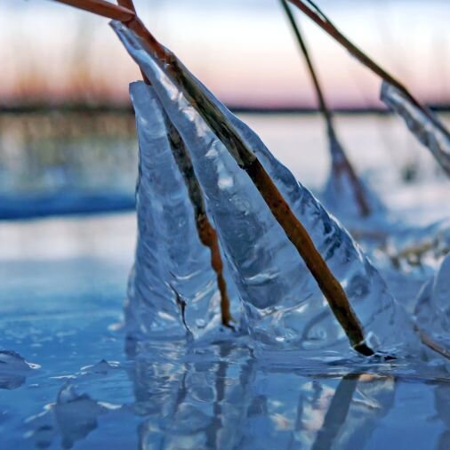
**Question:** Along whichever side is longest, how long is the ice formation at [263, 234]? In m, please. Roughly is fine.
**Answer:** 0.19m

